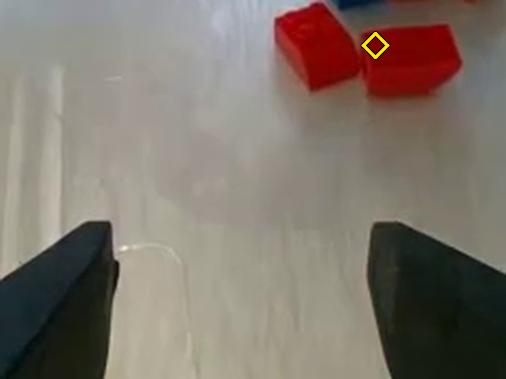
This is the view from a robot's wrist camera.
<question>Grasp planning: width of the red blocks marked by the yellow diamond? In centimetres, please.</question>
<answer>Width-wise, the red blocks marked by the yellow diamond comes in at 4.9 cm.</answer>
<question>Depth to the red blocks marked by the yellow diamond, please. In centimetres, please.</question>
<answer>The camera is separated from the red blocks marked by the yellow diamond by 37.4 cm.</answer>
